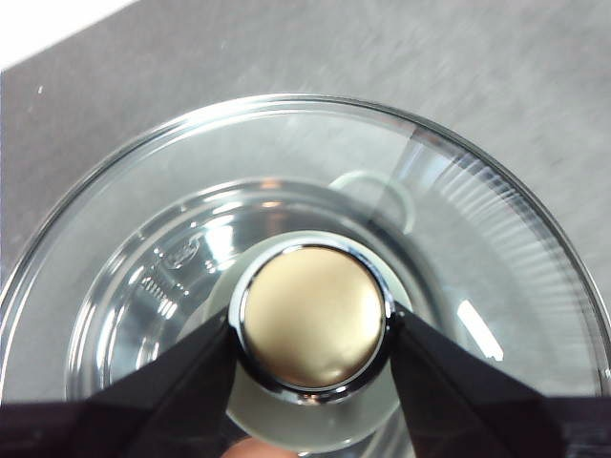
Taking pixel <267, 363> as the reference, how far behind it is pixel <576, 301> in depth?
Approximately 8.8 cm
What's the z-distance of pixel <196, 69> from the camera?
Approximately 53.9 cm
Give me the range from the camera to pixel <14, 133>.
Approximately 48.5 cm
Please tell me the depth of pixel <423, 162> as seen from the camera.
Approximately 25.2 cm
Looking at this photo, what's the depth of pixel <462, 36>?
Approximately 58.9 cm
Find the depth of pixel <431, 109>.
Approximately 53.2 cm
